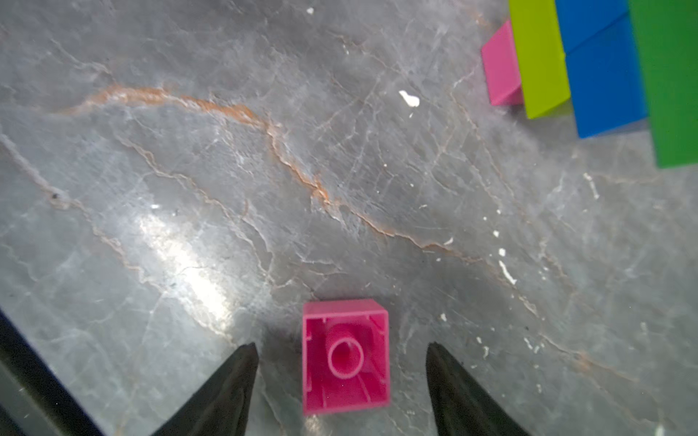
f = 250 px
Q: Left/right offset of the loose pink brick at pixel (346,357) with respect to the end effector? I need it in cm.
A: Right 0.1 centimetres.
